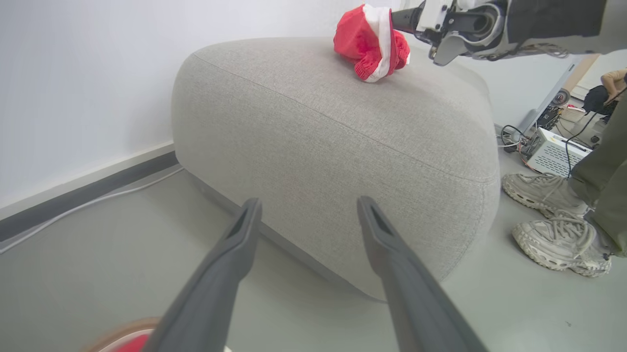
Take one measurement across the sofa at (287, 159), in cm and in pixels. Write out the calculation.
Physical span: about 53.2 cm
Opposite edges: (173, 144), (500, 188)
Span in pixels = sqrt((500 - 173)^2 + (188 - 144)^2) = 330 px
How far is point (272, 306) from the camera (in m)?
0.419
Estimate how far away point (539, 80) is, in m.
1.104
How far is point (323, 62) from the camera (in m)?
0.392
